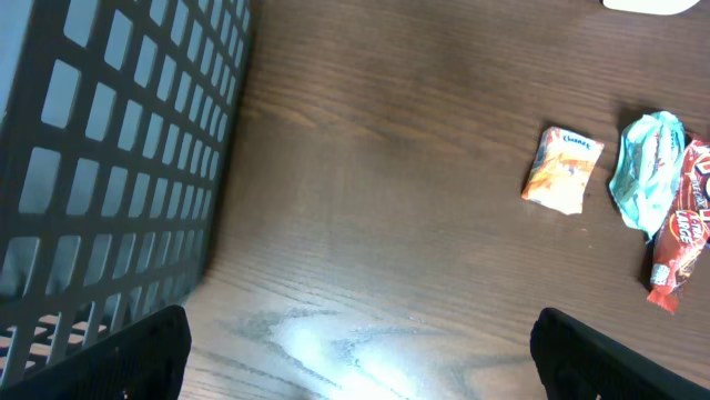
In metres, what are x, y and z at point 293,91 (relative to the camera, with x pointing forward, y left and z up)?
(0.386, 0.069, 0.117)

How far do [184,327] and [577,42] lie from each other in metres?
0.446

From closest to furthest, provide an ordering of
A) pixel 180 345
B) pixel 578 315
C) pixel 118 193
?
pixel 180 345
pixel 118 193
pixel 578 315

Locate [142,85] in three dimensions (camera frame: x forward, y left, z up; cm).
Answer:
(19.3, 11.6, 6.3)

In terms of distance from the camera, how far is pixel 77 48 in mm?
143

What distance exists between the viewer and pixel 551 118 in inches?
14.74

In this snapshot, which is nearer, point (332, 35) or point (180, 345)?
point (180, 345)

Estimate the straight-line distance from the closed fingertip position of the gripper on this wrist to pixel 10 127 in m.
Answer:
0.133

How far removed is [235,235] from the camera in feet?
1.238

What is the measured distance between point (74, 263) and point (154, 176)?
76 millimetres

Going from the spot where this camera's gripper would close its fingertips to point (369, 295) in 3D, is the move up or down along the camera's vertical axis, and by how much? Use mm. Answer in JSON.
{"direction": "down", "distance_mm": 62}

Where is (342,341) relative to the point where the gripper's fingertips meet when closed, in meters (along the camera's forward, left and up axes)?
(0.270, 0.014, -0.109)

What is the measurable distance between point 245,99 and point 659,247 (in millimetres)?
445

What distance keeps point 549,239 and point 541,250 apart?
0.046 ft

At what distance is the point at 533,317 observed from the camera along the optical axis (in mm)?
360

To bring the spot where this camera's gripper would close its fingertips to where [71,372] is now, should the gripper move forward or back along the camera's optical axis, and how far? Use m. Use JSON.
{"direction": "back", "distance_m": 0.033}

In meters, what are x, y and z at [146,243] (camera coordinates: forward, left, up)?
(0.234, 0.138, -0.028)

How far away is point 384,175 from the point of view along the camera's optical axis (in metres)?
0.376

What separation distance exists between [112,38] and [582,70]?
416mm

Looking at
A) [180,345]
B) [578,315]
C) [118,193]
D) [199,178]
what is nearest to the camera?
[180,345]

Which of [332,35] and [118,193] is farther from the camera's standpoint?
[332,35]

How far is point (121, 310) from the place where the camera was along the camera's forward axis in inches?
8.44

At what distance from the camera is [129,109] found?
0.185 metres

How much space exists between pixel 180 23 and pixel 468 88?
0.910 feet

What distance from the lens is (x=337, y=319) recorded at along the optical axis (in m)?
0.367

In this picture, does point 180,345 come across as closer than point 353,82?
Yes

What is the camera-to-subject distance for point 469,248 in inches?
14.47
